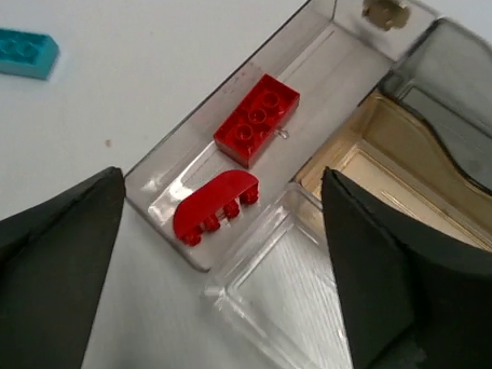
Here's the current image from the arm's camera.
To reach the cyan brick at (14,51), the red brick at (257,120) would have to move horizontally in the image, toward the left.
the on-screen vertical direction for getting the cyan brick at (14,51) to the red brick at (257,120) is down
